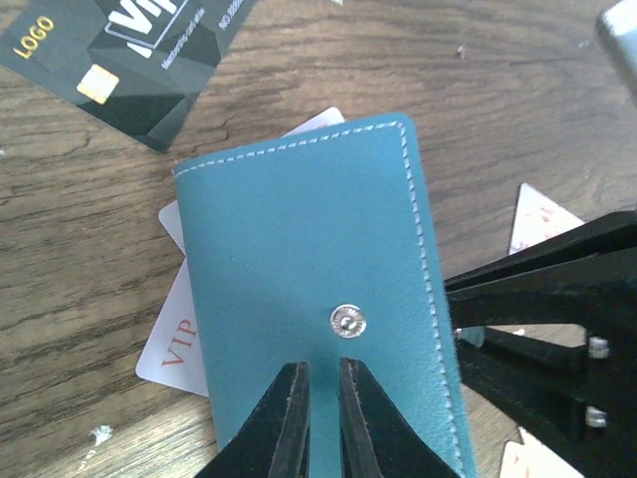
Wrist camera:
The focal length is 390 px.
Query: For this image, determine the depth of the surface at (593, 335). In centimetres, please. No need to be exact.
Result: 10 centimetres
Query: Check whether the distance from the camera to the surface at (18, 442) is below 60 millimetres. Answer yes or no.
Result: no
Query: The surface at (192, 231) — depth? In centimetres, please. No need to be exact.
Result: 11 centimetres
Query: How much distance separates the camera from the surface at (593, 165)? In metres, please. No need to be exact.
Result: 0.25 metres
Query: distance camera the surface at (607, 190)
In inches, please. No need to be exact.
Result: 10 inches
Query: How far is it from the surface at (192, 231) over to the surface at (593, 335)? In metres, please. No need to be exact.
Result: 0.11 metres
